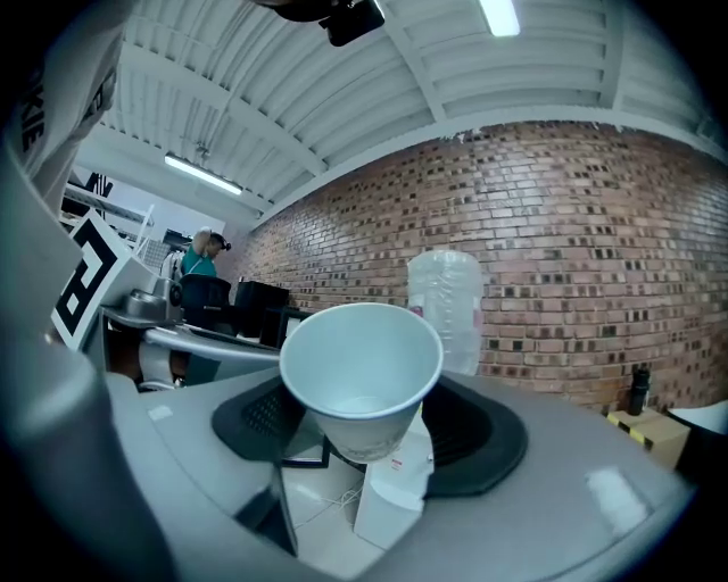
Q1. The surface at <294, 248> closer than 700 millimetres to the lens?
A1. no

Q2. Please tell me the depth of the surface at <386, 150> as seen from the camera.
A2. about 129.0 centimetres

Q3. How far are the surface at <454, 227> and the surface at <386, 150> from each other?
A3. about 103.6 centimetres

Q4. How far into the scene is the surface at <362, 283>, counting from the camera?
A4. about 112.3 centimetres

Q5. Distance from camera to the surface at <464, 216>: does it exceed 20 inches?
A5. yes

